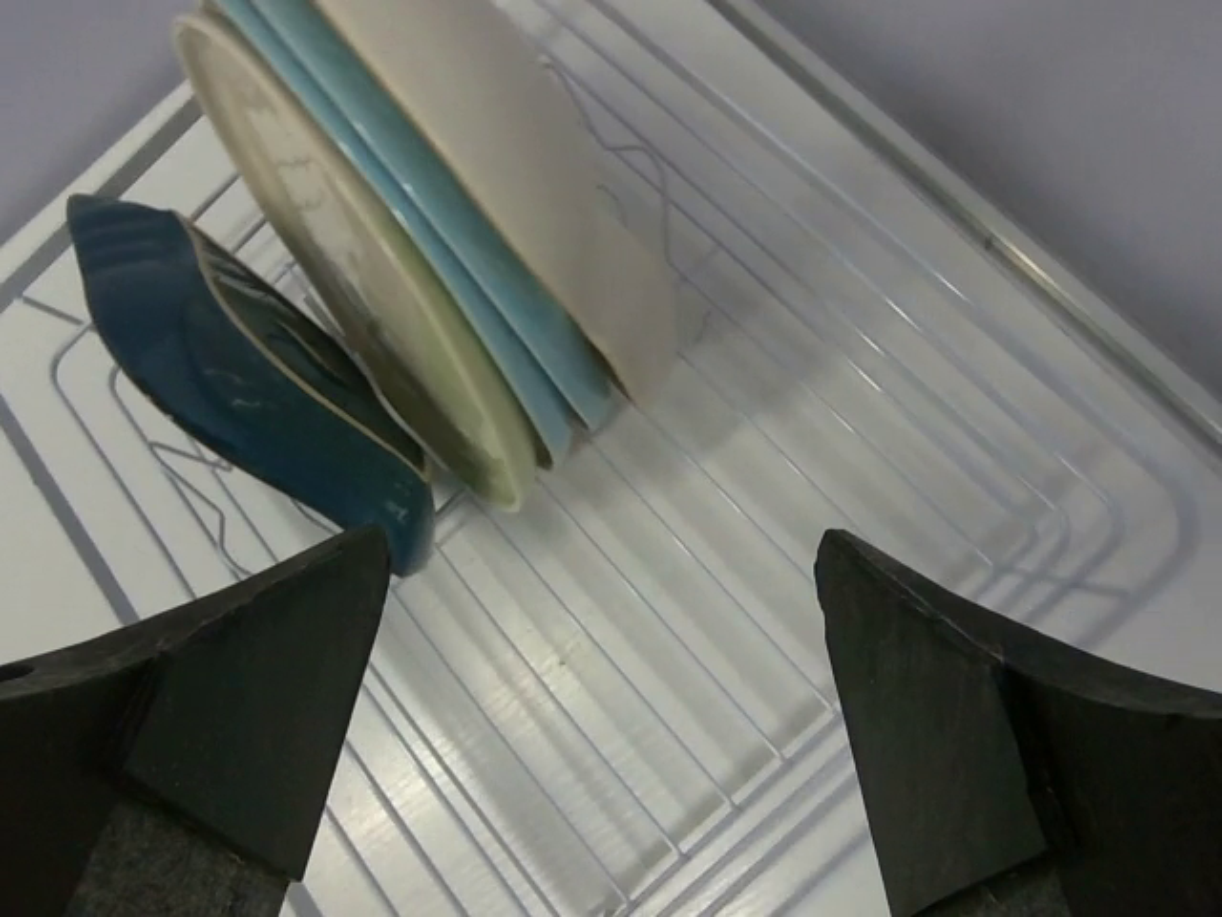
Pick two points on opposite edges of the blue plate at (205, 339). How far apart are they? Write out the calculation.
True size ≈ 17.8 cm
Edge pixels: (69, 229), (433, 527)
Size in the image = sqrt((433 - 69)^2 + (527 - 229)^2) = 470 px
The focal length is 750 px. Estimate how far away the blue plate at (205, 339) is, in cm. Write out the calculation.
Depth = focal length * true size / size in the image = 750 * 17.8 / 470 = 28.4 cm
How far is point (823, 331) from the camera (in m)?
0.36
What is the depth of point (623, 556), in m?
0.36
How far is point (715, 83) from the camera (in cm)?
40.2
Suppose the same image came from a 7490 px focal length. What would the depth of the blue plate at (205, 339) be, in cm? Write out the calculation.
Depth = focal length * true size / size in the image = 7490 * 17.8 / 470 = 283.7 cm
